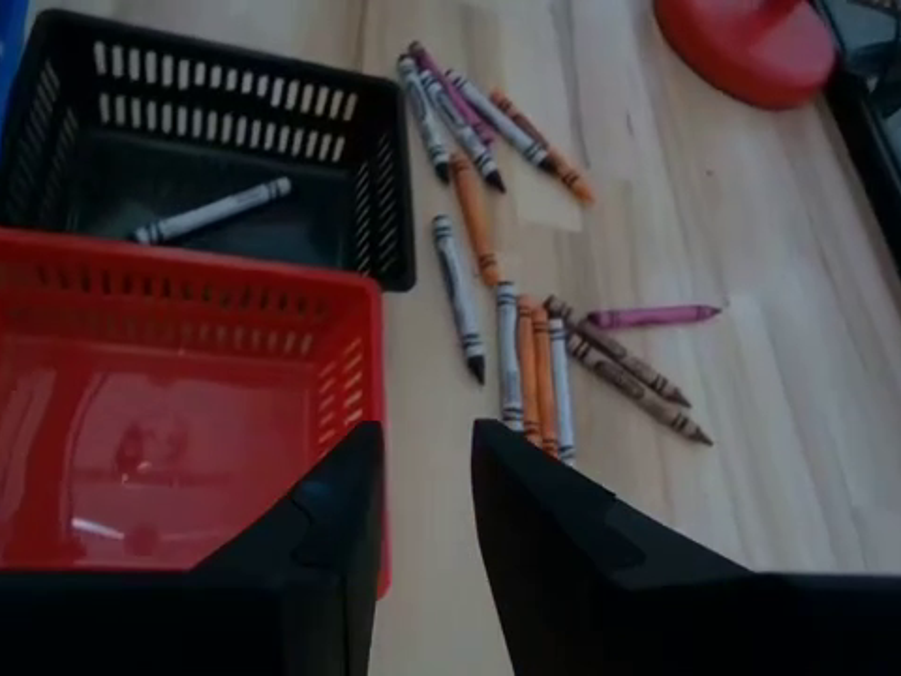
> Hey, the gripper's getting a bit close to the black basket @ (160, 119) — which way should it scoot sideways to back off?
right
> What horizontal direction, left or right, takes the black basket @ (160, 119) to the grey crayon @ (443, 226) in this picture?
right
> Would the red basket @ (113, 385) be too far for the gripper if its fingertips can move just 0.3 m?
no
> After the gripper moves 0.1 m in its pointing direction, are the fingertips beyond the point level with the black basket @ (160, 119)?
no
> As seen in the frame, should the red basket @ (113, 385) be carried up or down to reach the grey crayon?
up
